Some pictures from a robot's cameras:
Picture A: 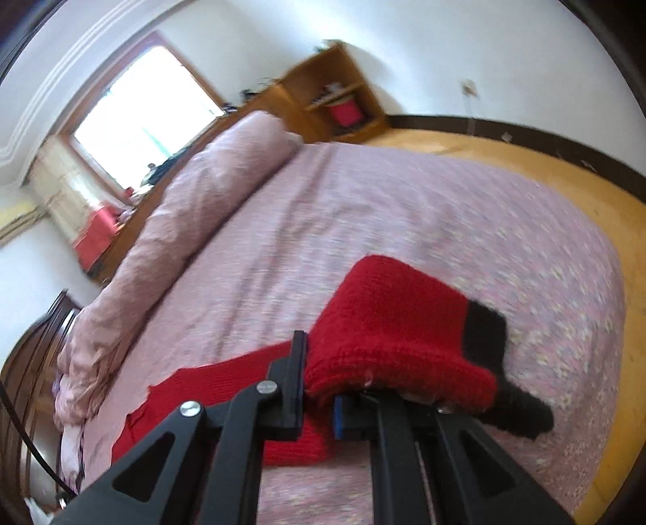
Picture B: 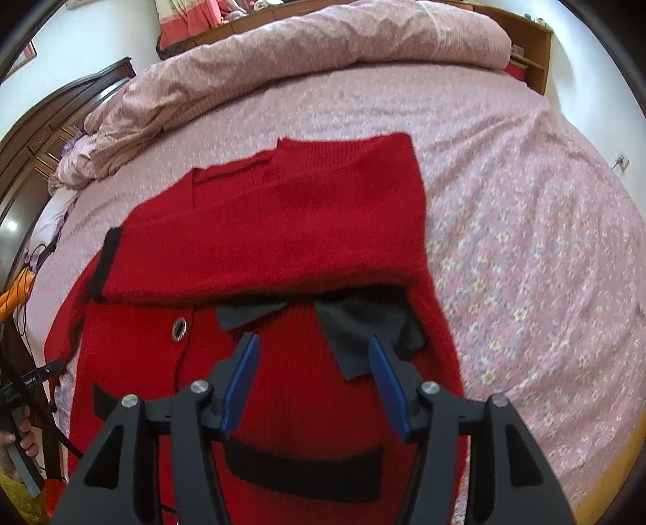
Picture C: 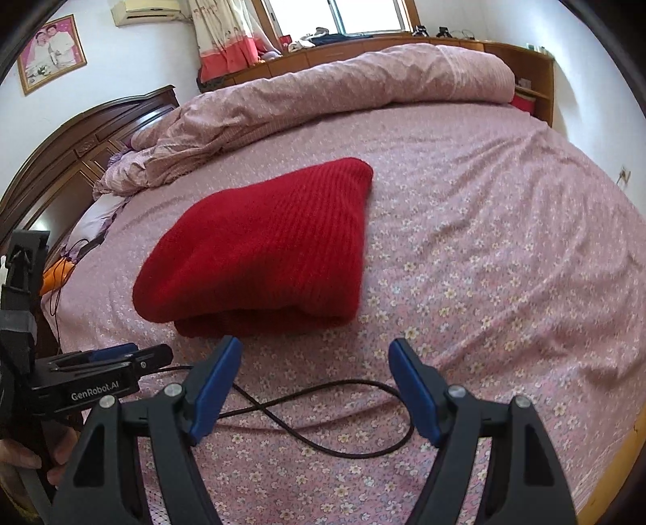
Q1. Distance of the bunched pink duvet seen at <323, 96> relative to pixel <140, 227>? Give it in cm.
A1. 59.5

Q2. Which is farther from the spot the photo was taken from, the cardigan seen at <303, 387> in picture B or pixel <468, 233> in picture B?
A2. pixel <468, 233> in picture B

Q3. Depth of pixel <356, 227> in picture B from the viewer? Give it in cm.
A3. 17.4

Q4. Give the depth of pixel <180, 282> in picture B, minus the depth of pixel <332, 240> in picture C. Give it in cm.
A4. 4.0

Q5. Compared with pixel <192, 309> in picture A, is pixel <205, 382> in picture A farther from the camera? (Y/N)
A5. N

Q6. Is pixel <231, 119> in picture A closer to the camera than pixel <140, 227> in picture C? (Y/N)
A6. N

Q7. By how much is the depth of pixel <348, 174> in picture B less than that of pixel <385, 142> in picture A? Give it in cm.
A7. 127.1

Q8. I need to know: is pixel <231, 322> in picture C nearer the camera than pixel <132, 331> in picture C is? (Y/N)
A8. Y

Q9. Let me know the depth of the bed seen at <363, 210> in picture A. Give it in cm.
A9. 30.4

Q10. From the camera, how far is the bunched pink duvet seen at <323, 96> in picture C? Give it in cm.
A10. 53.8

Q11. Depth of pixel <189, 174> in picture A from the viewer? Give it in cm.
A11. 65.1

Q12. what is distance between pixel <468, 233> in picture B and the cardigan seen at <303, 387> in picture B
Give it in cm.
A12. 17.5

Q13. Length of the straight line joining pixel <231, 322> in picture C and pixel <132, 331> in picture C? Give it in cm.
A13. 20.4

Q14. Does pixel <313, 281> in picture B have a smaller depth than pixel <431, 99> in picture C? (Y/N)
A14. Y

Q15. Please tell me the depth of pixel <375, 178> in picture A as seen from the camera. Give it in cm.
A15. 33.1

